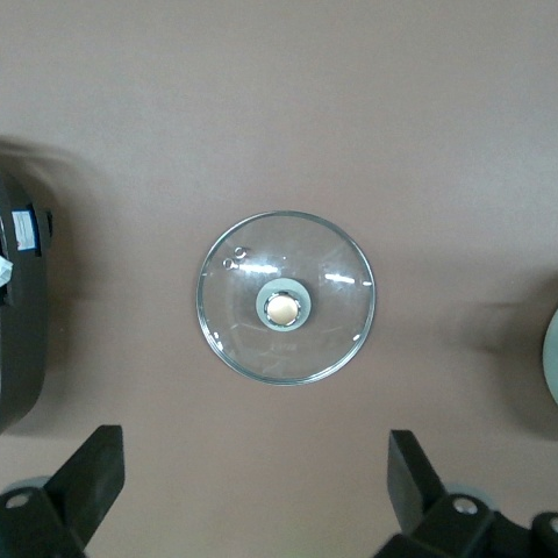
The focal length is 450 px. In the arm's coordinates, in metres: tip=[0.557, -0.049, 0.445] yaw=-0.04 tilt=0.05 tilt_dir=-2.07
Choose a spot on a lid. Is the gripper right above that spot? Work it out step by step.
Lid: at (285, 295)
Spot straight below the gripper: (284, 289)
Offset right in the image ≈ 0.001 m
Offset up in the image ≈ -0.007 m
Image right, in the arm's axes = (cos(yaw), sin(yaw)) = (cos(-0.04), sin(-0.04)) = (0.999, -0.040)
Image up, in the arm's axes = (-sin(yaw), cos(yaw)) = (0.040, 0.999)
Move = offset right × image right + offset up × image up = 0.001 × (0.999, -0.040) + (-0.007) × (0.040, 0.999) = (0.001, -0.007) m
New position = tip + move = (0.557, -0.049) + (0.001, -0.007) = (0.558, -0.056) m
Distance to move = √(0.001² + (-0.007)²) = 0.007 m
Lined up (within 0.02 m)? 0.007 < 0.02, so yes
